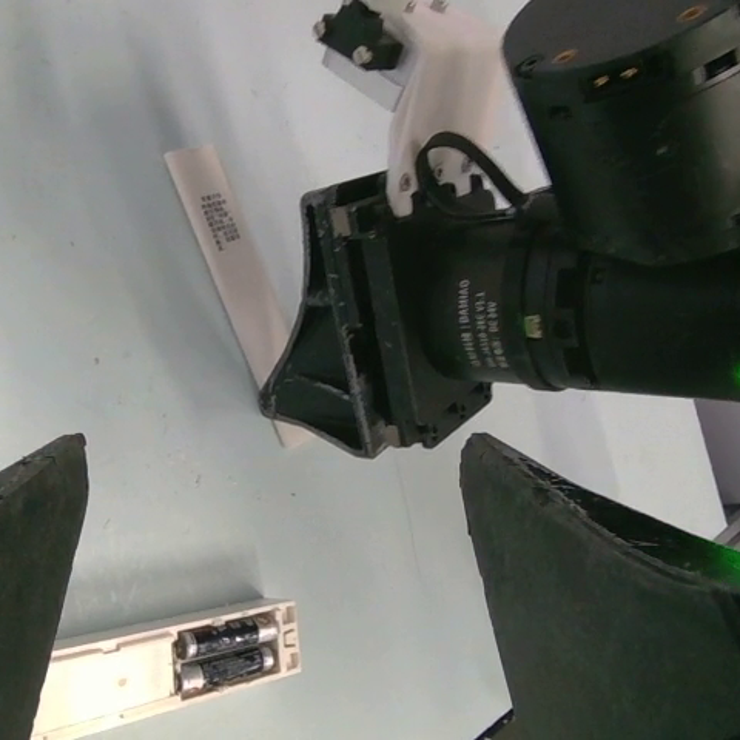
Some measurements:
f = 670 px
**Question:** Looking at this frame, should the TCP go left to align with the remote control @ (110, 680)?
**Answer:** yes

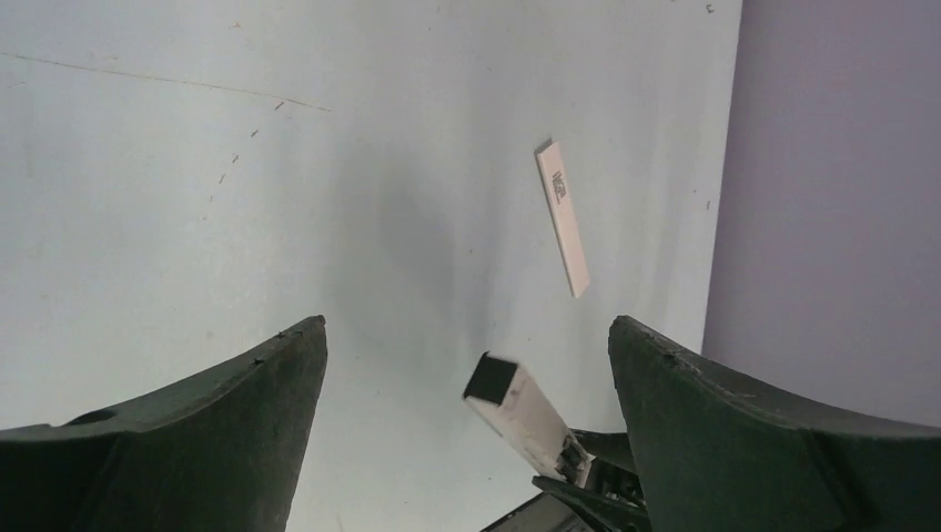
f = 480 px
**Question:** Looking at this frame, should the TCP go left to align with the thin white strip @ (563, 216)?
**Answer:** no

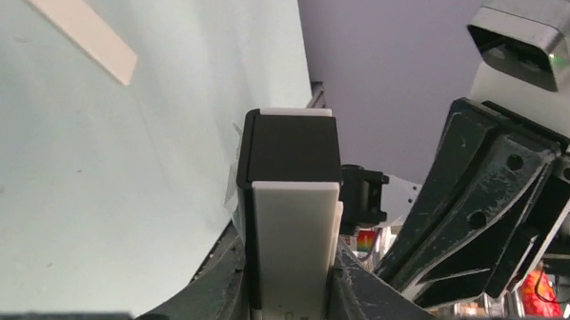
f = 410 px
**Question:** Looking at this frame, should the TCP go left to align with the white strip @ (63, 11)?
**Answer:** yes

